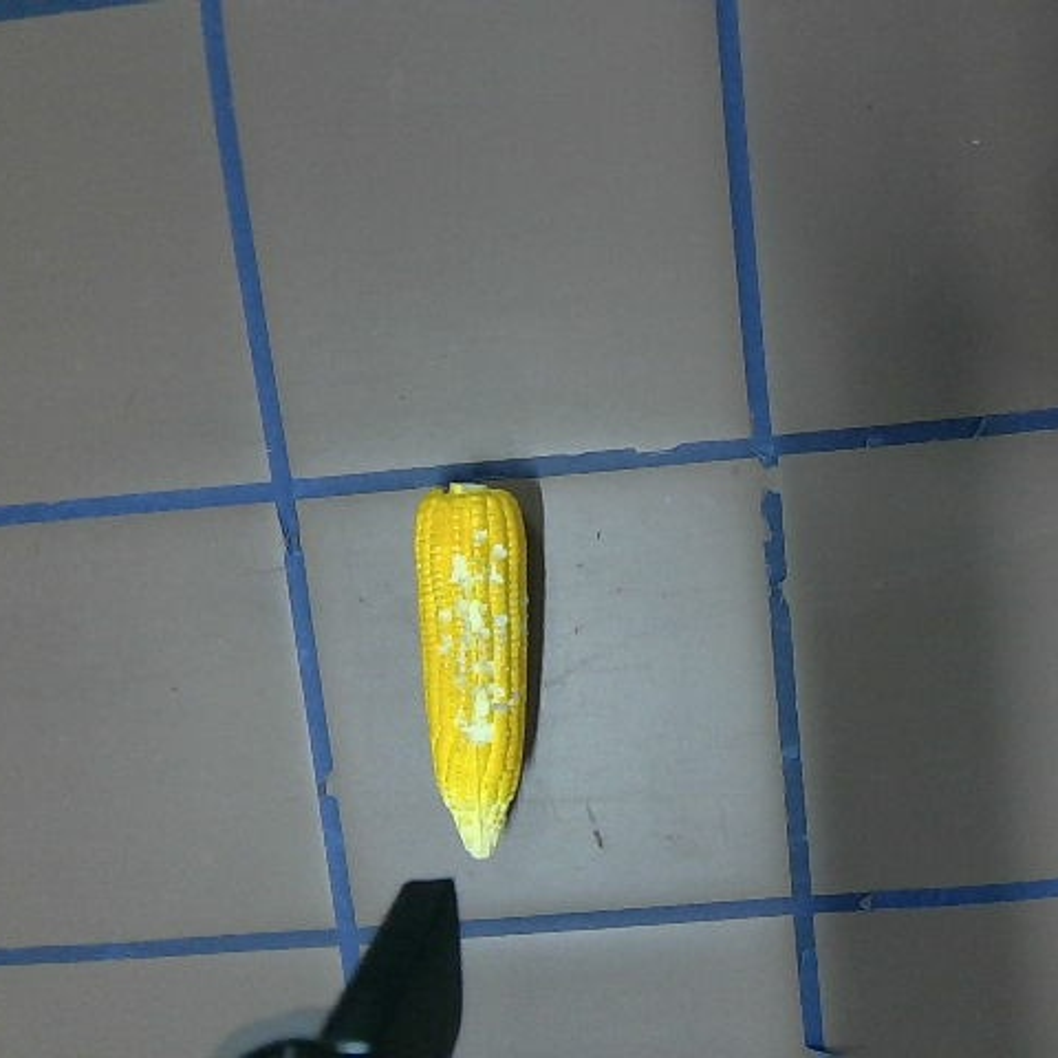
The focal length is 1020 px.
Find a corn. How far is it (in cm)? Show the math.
Location: (472, 600)
Edges: (470, 486), (470, 851)
Size in pixels = 851 - 486 = 365 px
True size ≈ 18.1 cm
Distance from the camera = focal length * true size / size in pixels = 1020 * 18.1 / 365 = 50.6 cm
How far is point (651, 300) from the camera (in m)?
0.484
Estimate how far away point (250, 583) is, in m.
0.511
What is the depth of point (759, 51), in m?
0.466
